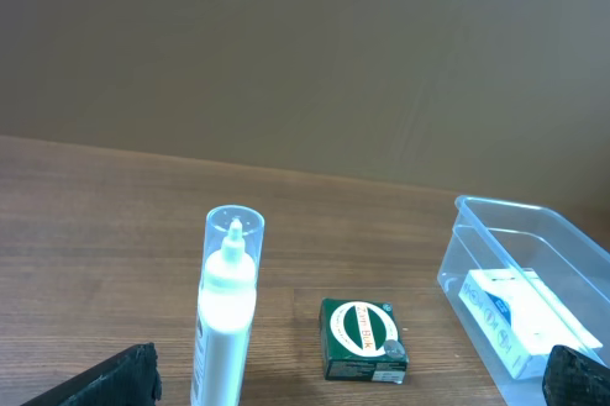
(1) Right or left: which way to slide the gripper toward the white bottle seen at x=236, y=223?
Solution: Left.
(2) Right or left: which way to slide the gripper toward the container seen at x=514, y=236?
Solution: Right.
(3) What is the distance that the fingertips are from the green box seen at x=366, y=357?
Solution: ~21.5 cm.
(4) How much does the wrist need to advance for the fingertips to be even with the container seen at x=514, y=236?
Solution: ~32.6 cm.
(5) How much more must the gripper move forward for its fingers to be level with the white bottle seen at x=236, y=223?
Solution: ~11.1 cm.
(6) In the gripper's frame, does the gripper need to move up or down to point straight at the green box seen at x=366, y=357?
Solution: Down.
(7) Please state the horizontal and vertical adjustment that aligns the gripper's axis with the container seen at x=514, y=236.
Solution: Right by 18.0 cm / down by 13.9 cm.
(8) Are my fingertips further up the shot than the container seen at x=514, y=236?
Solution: No.
